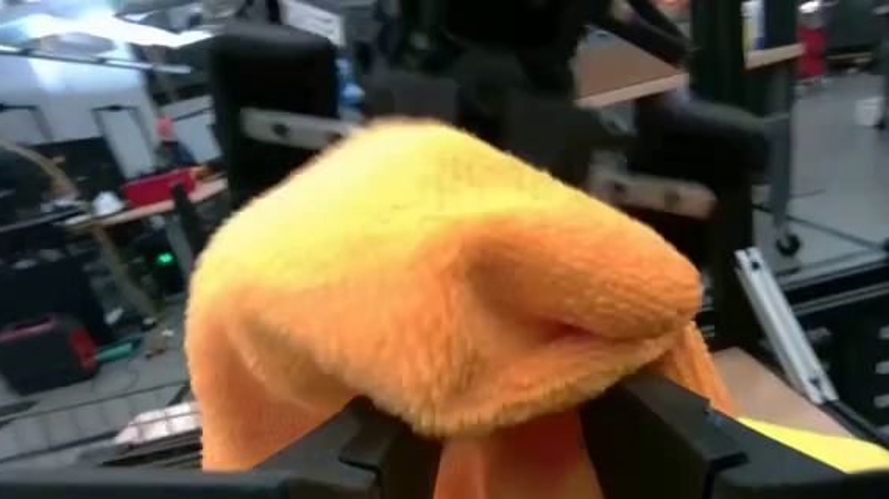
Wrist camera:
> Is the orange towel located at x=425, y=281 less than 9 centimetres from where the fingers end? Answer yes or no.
Yes.
